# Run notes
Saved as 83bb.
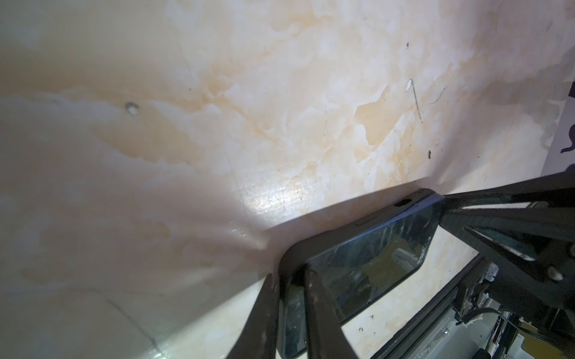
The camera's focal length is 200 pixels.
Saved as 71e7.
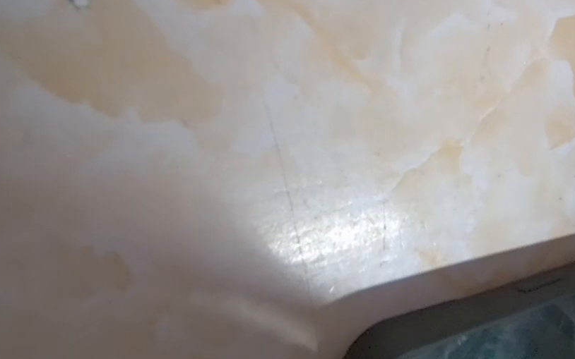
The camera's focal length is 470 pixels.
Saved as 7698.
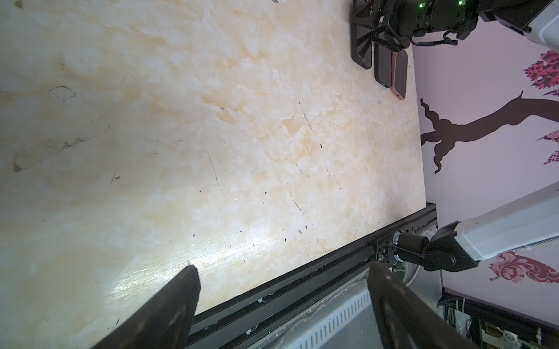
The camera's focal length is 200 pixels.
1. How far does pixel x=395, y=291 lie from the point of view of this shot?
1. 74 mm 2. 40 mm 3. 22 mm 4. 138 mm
1
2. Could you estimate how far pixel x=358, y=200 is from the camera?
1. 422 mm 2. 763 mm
1
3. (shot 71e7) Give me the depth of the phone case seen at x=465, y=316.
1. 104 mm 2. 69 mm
1
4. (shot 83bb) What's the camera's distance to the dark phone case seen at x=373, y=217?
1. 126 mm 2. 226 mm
1
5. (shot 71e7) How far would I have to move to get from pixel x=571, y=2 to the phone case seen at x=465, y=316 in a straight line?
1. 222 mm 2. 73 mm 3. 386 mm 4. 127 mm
2
